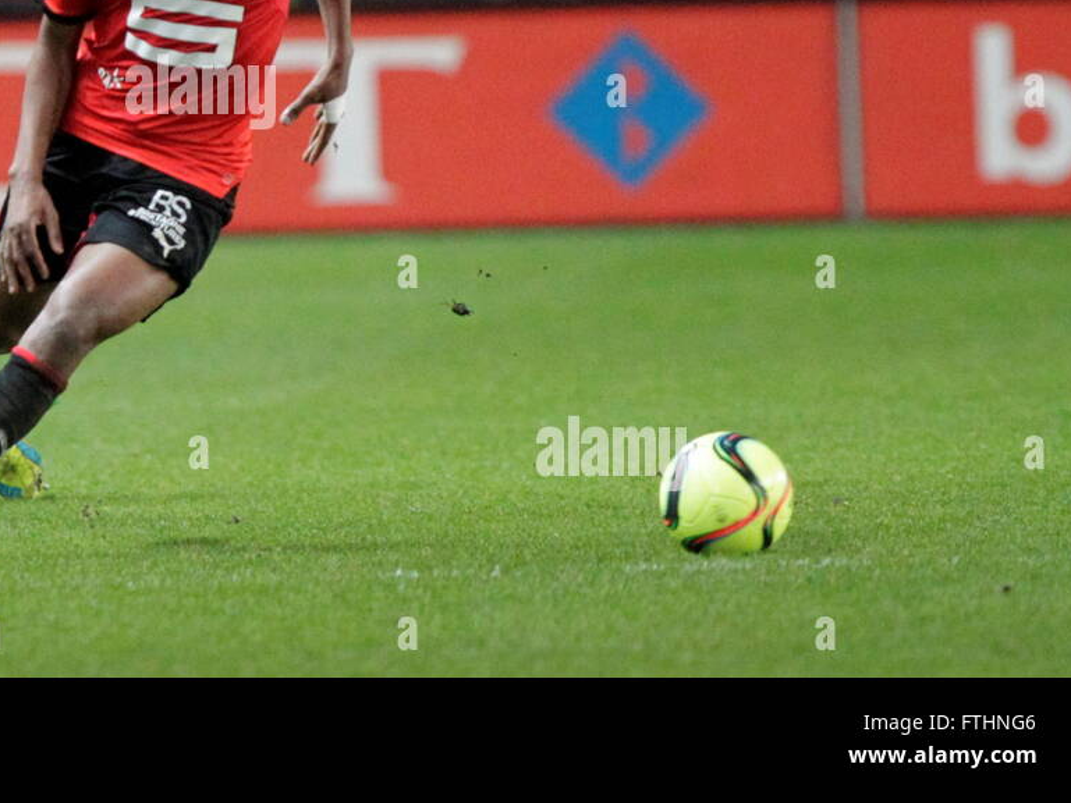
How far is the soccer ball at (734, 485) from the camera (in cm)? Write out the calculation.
Edge pixels: (658, 492), (794, 492)
Physical size ≈ 32.4 cm
Apparent size = 794 - 658 = 136 px
Focal length ≈ 2670 px
Depth = focal length * physical size / apparent size = 2670 * 32.4 / 136 = 636.1 cm
